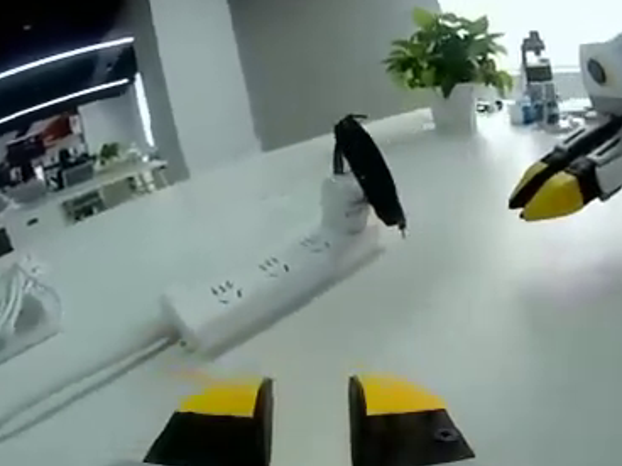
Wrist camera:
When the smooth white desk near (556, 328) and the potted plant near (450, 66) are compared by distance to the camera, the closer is the smooth white desk.
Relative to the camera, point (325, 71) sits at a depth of 273.0 cm.
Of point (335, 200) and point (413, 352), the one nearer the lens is point (413, 352).
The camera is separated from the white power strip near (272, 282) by 27.3 cm.
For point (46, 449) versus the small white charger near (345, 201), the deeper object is the small white charger near (345, 201).
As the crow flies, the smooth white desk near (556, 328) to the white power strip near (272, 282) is 20.6 cm.
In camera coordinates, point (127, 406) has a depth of 18.7 cm.
